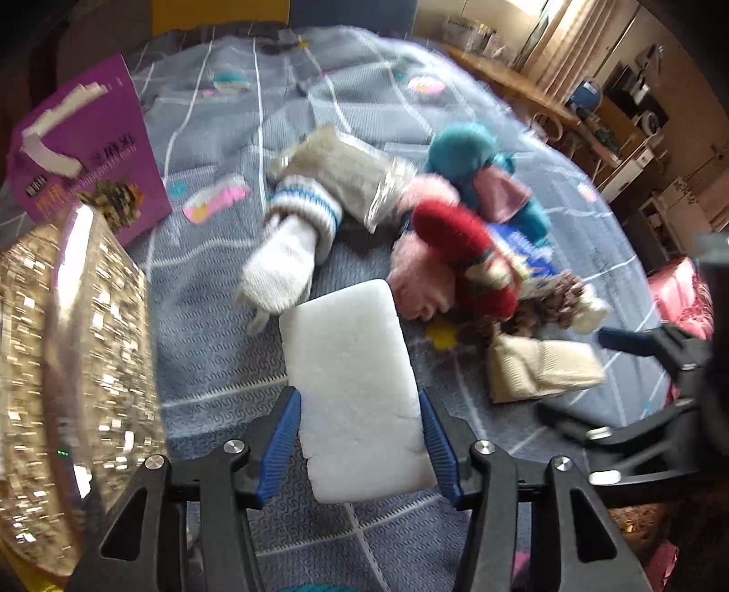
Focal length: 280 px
the white foam block located at (353, 387) → the point at (473, 205) length (inches) = 9.0
the point at (194, 407) → the point at (272, 157) length (inches) = 8.9
the point at (514, 386) → the point at (415, 273) length (inches) = 3.9
the point at (418, 258) → the point at (304, 277) length (inches) = 2.9
more distant of the white foam block located at (353, 387) / the point at (272, 157) = point at (272, 157)
distance from camera to the point at (418, 258) (inches) = 6.7
the point at (415, 273) depth (inches) = 6.7
the point at (194, 407) camera depth (inches) = 5.7
